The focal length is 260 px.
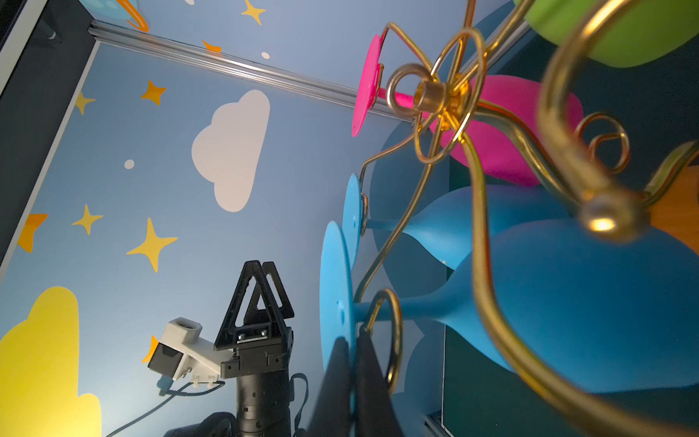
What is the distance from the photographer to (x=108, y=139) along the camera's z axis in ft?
1.943

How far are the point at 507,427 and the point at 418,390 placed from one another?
0.257m

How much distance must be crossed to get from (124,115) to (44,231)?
0.282 metres

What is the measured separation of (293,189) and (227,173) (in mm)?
164

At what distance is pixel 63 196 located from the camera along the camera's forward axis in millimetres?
561

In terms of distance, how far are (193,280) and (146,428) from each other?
0.267m

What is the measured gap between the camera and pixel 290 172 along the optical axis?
674mm

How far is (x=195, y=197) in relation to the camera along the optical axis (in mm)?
619

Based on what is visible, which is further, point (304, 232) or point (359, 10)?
point (304, 232)

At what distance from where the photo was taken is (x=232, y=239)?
0.625m

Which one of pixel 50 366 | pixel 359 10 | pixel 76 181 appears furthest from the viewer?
pixel 76 181

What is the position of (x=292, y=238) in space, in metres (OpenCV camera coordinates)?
(-0.142, 0.044, 0.655)

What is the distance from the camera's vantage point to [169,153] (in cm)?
61.7

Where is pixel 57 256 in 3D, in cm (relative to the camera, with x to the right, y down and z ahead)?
(-60.6, 7.3, 54.7)

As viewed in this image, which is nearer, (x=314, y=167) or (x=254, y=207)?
(x=254, y=207)

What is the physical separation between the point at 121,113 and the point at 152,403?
23.53 inches

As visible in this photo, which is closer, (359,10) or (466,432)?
(359,10)

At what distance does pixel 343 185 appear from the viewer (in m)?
0.700

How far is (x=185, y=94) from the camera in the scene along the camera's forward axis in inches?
25.22

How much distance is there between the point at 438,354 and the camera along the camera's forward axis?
69.5 centimetres

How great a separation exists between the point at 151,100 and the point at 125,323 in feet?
1.564

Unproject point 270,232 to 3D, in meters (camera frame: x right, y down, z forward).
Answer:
(-0.194, 0.028, 0.646)

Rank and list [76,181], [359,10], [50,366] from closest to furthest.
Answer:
[359,10], [50,366], [76,181]
